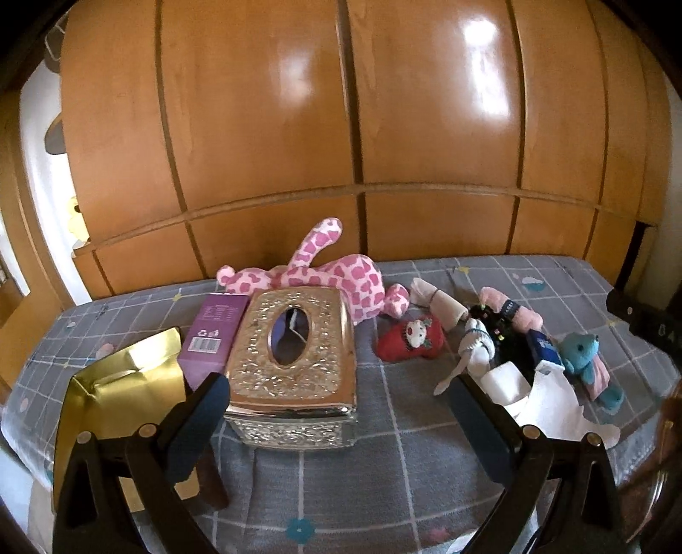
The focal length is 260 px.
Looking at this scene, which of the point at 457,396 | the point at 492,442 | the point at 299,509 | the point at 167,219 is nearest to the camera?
the point at 492,442

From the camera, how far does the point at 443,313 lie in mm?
390

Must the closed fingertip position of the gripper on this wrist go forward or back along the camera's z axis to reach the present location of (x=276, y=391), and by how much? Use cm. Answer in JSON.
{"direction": "forward", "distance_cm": 6.7}

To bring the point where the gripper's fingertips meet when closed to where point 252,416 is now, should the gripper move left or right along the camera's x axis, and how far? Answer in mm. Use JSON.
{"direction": "left", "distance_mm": 70}

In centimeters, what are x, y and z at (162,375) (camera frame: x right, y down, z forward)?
(-28.6, 12.6, 34.1)

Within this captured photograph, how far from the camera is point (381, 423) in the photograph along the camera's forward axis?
270 mm

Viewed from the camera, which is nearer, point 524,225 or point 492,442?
point 492,442

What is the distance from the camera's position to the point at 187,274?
1.915 ft

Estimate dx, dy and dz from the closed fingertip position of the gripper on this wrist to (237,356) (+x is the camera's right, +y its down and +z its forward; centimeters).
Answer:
(-9.5, 2.0, 9.8)

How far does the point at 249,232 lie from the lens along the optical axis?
535mm

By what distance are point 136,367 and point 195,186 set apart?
379 mm

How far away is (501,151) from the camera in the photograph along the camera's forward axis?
0.43 m

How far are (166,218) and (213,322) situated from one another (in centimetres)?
39.8

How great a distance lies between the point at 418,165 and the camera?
1.513 feet

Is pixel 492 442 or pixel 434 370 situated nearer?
pixel 492 442

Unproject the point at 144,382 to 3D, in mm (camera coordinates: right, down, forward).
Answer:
(-320, 140, 327)

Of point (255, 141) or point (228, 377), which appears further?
point (255, 141)

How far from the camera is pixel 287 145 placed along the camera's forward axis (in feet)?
1.41

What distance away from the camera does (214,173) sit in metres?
0.45

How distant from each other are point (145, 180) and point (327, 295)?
0.52 meters

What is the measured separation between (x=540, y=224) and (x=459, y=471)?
0.65 meters

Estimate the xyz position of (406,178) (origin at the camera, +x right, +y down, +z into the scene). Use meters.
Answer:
(0.137, -0.240, 0.478)

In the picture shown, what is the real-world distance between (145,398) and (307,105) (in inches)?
22.48

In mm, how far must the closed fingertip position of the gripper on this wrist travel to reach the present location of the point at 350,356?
105

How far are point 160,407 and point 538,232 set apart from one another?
90.3 cm

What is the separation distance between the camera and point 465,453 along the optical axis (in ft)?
0.73

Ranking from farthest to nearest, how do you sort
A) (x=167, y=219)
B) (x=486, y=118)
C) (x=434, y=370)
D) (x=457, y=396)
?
(x=167, y=219) > (x=486, y=118) > (x=434, y=370) > (x=457, y=396)
